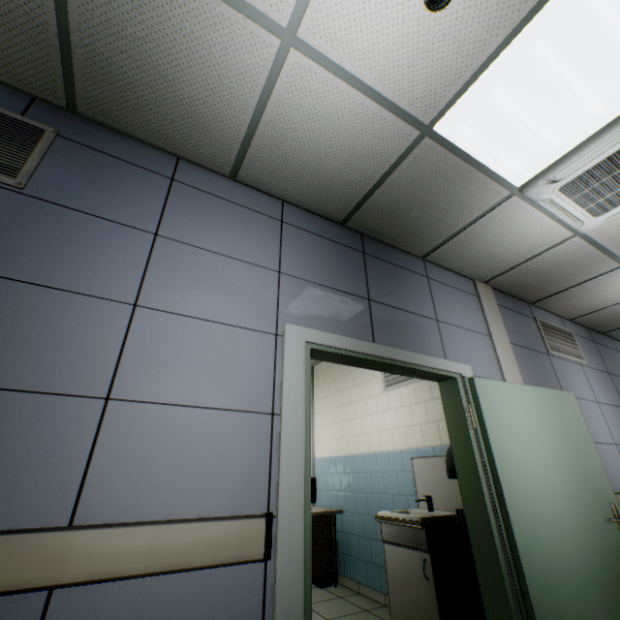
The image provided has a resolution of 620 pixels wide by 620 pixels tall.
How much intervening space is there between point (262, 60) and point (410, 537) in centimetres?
379

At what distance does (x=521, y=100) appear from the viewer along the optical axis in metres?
1.87

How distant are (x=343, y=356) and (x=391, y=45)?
1.84 metres

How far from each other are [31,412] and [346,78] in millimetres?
2255

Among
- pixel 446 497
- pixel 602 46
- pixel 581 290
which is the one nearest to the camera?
pixel 602 46

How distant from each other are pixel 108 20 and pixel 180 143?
0.65m

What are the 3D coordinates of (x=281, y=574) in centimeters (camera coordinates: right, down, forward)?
(-13, 122, 143)

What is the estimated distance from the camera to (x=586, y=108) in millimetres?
1906

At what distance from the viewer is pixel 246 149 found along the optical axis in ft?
7.06

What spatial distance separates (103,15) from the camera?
151 centimetres

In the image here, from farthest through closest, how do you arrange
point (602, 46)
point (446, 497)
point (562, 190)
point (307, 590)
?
point (446, 497)
point (562, 190)
point (602, 46)
point (307, 590)

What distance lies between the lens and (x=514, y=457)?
2455mm

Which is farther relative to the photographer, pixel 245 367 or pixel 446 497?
pixel 446 497

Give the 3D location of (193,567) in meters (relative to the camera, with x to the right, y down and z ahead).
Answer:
(-0.48, 1.06, 1.27)

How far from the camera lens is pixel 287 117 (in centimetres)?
195

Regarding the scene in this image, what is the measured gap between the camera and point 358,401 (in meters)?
4.82

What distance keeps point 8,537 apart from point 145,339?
85 centimetres

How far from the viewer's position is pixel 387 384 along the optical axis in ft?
14.2

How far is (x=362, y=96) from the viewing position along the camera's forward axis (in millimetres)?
1841

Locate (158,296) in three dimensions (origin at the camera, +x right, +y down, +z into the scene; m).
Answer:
(-0.84, -0.07, 1.72)

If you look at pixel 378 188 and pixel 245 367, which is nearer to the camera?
pixel 245 367

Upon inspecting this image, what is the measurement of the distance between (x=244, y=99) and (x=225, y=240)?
0.85m

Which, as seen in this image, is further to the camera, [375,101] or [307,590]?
[375,101]
